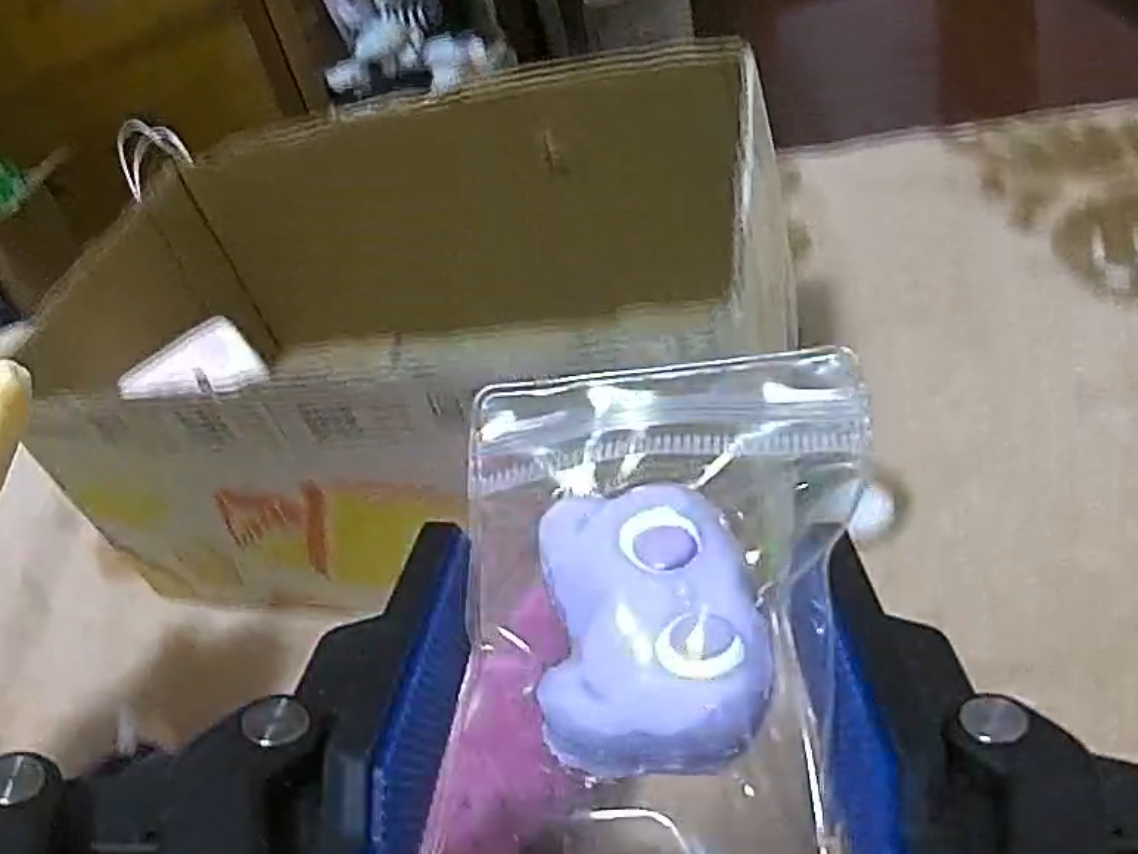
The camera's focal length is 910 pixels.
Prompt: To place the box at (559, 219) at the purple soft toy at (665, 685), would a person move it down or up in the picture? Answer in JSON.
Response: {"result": "down"}

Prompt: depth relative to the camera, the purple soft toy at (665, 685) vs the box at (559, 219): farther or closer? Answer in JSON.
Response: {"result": "closer"}

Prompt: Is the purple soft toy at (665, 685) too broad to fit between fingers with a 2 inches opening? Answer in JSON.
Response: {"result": false}

